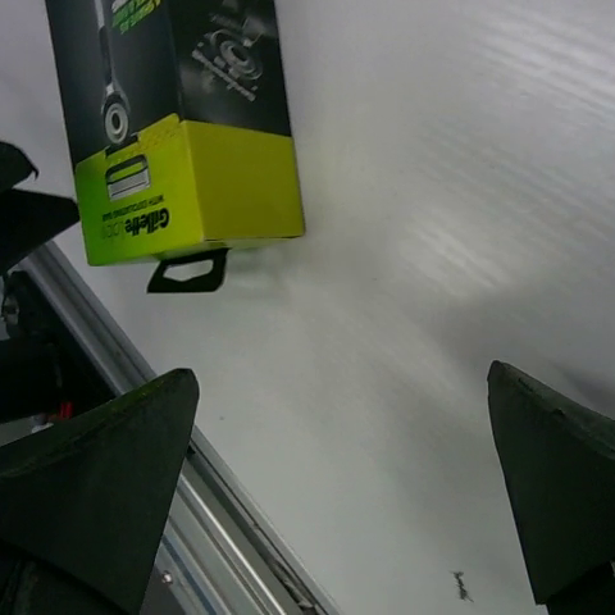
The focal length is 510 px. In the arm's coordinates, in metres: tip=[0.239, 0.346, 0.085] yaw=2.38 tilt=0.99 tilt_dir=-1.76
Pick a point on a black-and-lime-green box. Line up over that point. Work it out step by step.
Black-and-lime-green box: pixel (172, 83)
Spot straight below the gripper: (441, 350)
Error right in the picture ≈ -0.077 m
Error up in the picture ≈ 0.099 m
Picture right, in the arm's axes = (cos(yaw), sin(yaw)) = (cos(2.38), sin(2.38)) = (-0.724, 0.690)
Picture up, in the arm's axes = (-sin(yaw), cos(yaw)) = (-0.690, -0.724)
Move = error right * picture right + error up * picture up = -0.077 * (-0.724, 0.690) + 0.099 * (-0.690, -0.724) = (-0.013, -0.125) m
New position = tip + move = (0.239, 0.346) + (-0.013, -0.125) = (0.226, 0.221) m
Length of the move = sqrt((-0.013)^2 + (-0.125)^2) = 0.126 m
Lined up before the move (within 0.02 m)? 0.126 >= 0.02, so no
